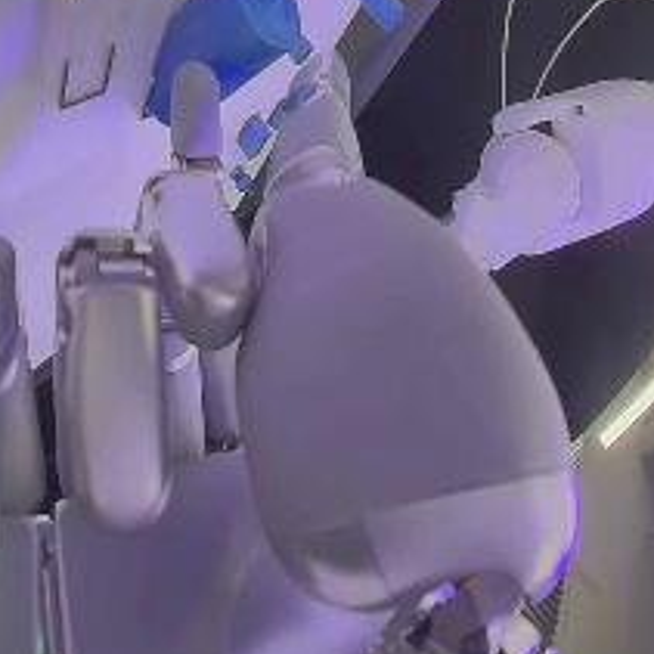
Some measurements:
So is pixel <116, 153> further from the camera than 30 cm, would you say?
No.
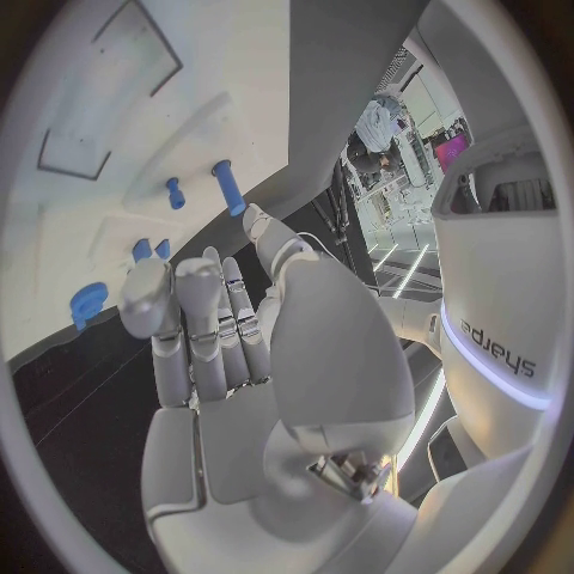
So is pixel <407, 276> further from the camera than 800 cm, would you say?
No.
